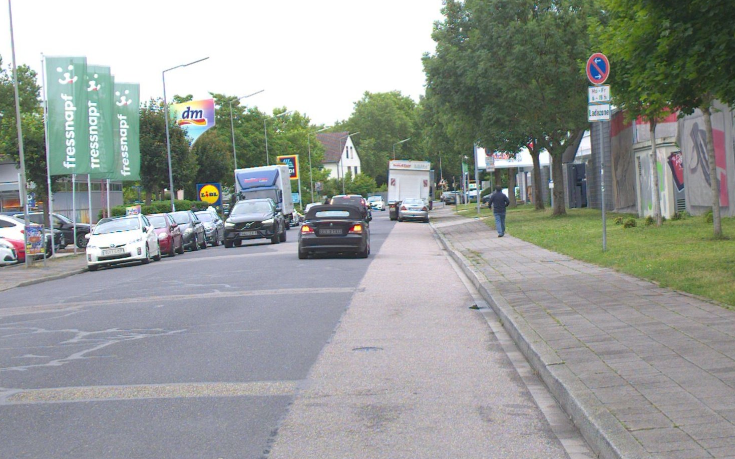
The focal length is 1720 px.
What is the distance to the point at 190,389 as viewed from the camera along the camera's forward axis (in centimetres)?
1347

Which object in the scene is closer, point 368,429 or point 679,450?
point 679,450

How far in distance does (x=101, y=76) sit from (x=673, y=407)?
4943cm

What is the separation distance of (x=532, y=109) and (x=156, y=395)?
169 feet

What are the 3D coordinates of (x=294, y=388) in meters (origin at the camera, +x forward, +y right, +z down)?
(13.34, -0.57, 1.23)

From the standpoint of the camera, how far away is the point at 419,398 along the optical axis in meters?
12.7

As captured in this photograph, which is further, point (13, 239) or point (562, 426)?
point (13, 239)

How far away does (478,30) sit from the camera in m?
68.1

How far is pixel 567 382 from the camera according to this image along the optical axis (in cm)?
1306

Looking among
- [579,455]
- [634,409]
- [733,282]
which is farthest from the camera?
[733,282]

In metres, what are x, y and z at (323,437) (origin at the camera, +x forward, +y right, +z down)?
(10.53, -0.27, 1.27)

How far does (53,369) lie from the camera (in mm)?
15654

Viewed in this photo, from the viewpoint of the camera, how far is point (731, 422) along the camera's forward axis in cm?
1000

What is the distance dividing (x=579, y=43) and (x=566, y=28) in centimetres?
84

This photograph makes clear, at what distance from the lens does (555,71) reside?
6257cm

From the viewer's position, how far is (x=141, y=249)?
162ft

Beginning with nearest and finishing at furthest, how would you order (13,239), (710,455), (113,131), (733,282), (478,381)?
(710,455) → (478,381) → (733,282) → (13,239) → (113,131)

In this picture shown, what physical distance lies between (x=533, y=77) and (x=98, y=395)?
167 ft

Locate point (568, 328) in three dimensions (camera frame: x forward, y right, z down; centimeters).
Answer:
(1712, 200, 98)

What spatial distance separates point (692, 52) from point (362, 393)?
1048 cm

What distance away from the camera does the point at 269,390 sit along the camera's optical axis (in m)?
13.3

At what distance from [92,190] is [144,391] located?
160ft

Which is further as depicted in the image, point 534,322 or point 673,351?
point 534,322
